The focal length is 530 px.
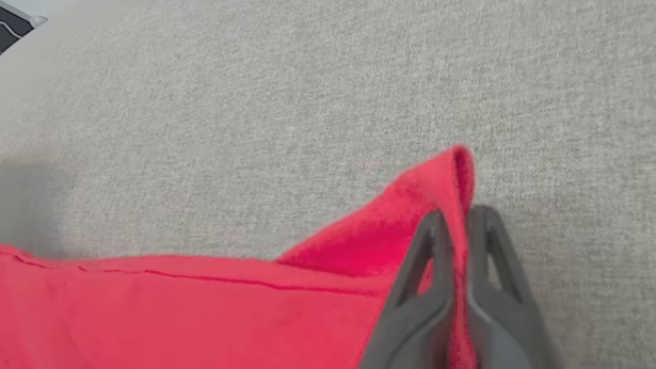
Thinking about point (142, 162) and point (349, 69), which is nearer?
point (349, 69)

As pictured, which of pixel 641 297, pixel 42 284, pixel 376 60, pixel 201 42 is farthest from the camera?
pixel 201 42

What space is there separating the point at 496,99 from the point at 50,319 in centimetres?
19.2

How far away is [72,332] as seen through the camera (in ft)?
0.74

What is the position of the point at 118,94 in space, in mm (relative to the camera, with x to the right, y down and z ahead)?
(-120, -54, 340)

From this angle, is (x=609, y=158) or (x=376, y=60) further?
(x=376, y=60)

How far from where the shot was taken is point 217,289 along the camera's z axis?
0.18 meters

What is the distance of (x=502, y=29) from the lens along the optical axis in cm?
16.3

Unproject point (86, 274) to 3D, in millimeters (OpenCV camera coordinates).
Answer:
(-93, 35, 239)

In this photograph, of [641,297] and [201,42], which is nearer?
[641,297]

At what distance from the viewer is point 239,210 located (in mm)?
215

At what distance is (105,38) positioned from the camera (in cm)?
41.9

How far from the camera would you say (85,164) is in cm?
32.5

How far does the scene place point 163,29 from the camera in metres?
0.35

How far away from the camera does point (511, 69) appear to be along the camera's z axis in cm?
15.4

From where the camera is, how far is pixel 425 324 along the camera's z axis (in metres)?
0.07

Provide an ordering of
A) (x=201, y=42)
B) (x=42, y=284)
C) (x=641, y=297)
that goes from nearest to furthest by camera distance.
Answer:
1. (x=641, y=297)
2. (x=42, y=284)
3. (x=201, y=42)

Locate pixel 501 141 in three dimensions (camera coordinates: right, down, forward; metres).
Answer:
(0.050, -0.012, 0.147)

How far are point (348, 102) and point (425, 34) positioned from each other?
38 millimetres

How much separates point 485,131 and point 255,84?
0.406 ft

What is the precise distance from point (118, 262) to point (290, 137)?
0.08 metres

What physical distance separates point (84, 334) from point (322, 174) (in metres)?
0.11

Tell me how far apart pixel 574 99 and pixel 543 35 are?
27mm
